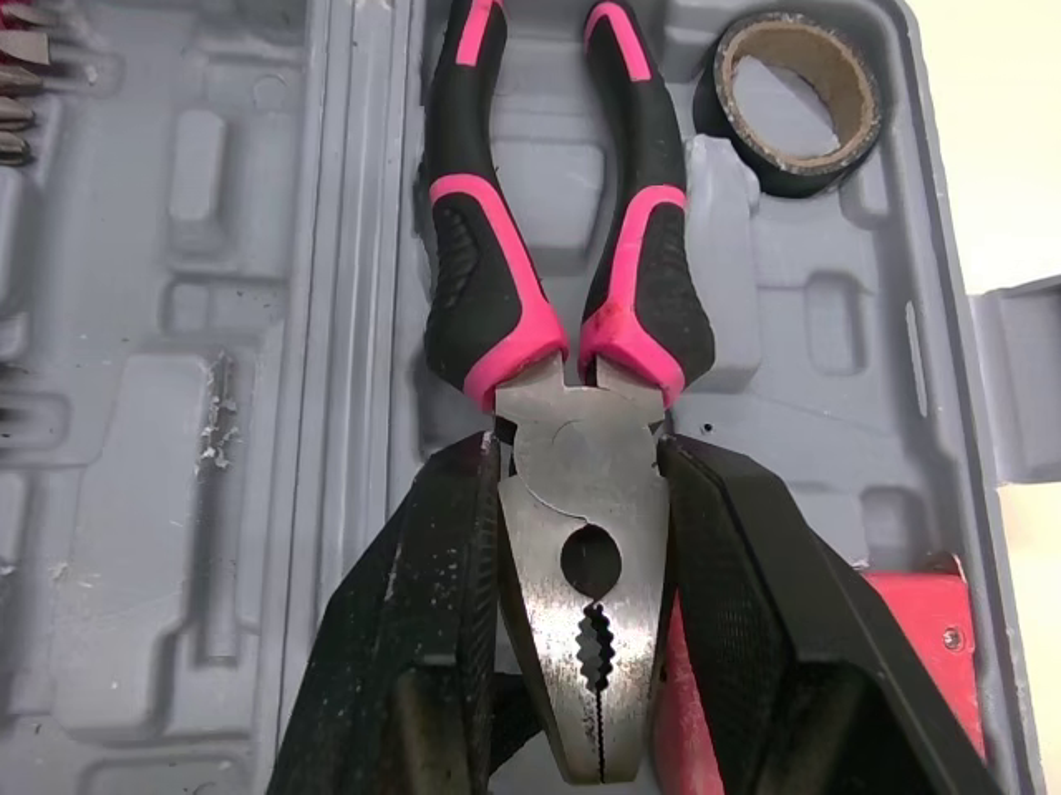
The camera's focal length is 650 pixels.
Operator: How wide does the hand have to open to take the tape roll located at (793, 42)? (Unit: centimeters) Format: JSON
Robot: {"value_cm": 4.2}
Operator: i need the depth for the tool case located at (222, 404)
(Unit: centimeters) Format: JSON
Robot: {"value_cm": 11.6}
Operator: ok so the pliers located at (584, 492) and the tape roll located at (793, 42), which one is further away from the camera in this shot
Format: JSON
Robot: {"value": "tape roll"}
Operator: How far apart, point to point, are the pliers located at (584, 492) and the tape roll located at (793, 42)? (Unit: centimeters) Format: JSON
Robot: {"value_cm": 12.5}
